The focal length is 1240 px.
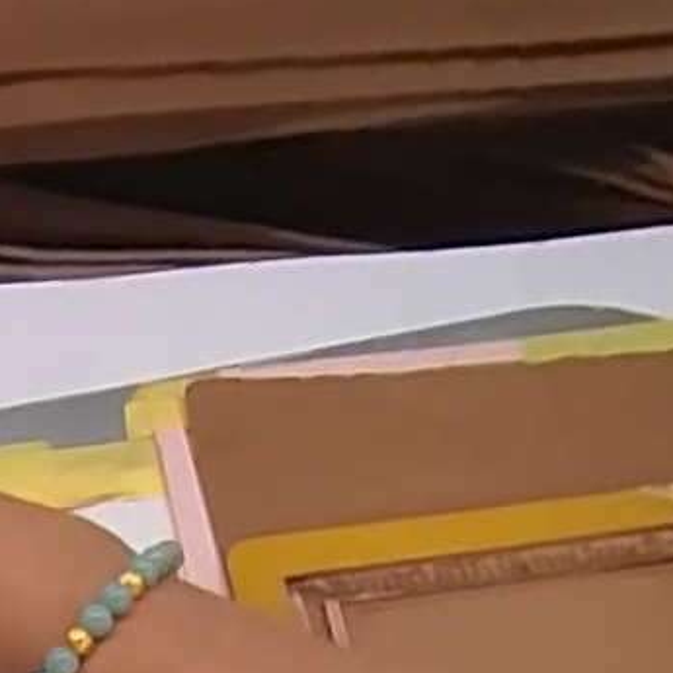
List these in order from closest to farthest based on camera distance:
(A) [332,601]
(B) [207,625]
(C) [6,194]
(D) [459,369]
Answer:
(B) [207,625], (A) [332,601], (D) [459,369], (C) [6,194]

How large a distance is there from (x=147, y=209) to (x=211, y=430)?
14.0 cm

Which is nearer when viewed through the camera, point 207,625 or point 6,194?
point 207,625

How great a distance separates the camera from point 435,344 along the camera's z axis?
0.45 m

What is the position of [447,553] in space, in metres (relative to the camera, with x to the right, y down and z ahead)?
(0.033, 0.065, 0.374)

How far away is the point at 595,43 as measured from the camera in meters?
0.51

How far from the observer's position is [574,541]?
0.39 m

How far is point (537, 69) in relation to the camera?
1.662 feet

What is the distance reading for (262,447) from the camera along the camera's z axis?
0.39 m

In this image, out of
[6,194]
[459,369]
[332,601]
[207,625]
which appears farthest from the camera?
[6,194]

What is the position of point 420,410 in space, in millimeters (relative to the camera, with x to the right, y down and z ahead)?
(27, 25, 417)

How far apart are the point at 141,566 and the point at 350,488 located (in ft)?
0.35

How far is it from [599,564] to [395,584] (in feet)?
0.21

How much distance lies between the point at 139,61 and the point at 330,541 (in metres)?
0.21

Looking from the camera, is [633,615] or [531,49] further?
[531,49]

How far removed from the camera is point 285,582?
0.35 metres

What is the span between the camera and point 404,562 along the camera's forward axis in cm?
36.9

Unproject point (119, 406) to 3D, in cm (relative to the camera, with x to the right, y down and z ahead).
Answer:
(-7.1, 2.3, 40.2)

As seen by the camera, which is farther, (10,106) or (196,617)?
(10,106)

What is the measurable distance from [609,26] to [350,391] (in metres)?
0.19

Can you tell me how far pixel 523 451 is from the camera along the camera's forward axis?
415 mm

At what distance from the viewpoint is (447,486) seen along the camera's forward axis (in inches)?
15.65
